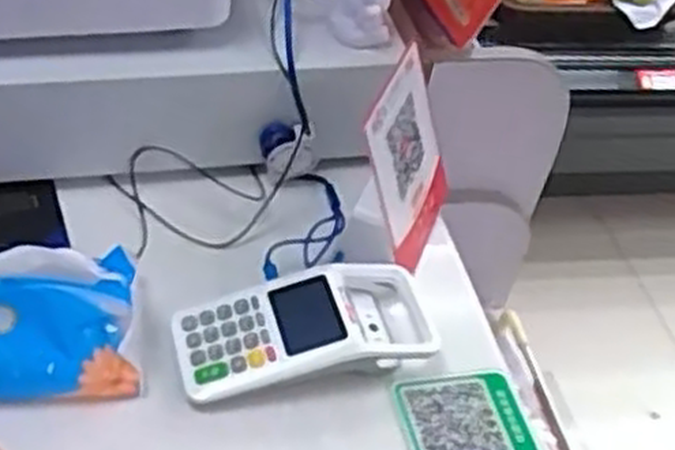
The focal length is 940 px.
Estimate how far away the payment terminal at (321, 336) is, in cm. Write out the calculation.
Edges: (176, 354), (420, 304)
Physical size ≈ 17.4 cm
Size in pixels = √((420 − 176)² + (354 − 304)²) = 249 px
Distance = focal length × physical size / size in pixels = 940 × 17.4 / 249 = 65.7 cm
